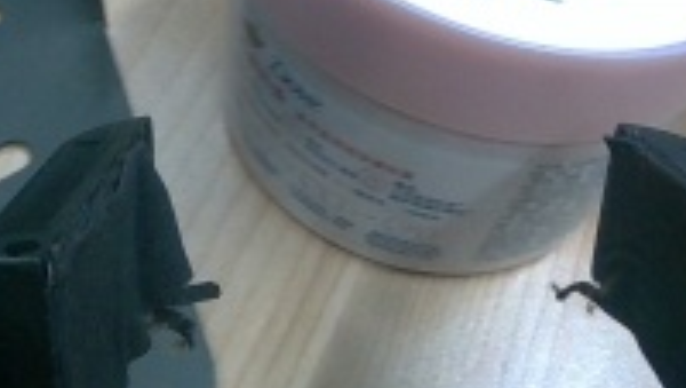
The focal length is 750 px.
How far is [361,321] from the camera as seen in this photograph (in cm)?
14.8

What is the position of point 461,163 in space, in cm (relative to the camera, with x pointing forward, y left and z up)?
(11.9, -1.9, 0.5)

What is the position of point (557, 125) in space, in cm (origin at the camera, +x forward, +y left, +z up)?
(10.6, -3.0, 1.0)

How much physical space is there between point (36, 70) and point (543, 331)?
12.3 centimetres

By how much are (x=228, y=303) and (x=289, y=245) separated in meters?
0.018

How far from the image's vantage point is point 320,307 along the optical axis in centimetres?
14.8

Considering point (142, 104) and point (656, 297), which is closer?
point (656, 297)

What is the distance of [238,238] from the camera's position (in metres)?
0.153

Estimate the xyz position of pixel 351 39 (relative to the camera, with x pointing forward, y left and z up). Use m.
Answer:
(0.104, -0.001, 0.022)

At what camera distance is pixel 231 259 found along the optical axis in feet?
0.492

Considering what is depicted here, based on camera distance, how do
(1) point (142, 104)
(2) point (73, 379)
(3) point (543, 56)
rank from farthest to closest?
(1) point (142, 104)
(3) point (543, 56)
(2) point (73, 379)

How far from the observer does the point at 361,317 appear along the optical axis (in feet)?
0.486

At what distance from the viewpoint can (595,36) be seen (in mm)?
98

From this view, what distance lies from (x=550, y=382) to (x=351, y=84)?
0.075 metres

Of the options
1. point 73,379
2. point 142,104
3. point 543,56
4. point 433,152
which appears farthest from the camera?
point 142,104

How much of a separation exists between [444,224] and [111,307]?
0.069 metres

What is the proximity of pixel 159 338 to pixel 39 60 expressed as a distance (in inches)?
2.85

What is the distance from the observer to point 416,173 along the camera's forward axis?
0.123 metres

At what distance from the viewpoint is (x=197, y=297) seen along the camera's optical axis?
0.462 feet

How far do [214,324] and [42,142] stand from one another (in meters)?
0.054

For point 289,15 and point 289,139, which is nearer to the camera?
point 289,15

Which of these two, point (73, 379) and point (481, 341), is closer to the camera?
point (73, 379)

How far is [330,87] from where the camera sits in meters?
0.115
